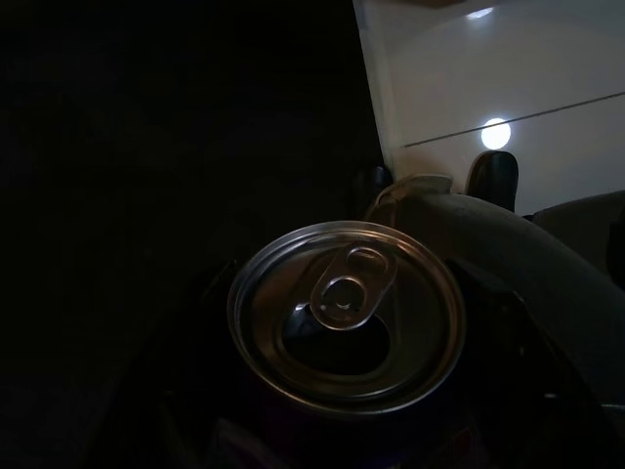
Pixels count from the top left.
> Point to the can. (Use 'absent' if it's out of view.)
348,312
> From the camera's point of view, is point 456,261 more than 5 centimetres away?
Yes
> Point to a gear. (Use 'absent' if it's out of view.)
absent
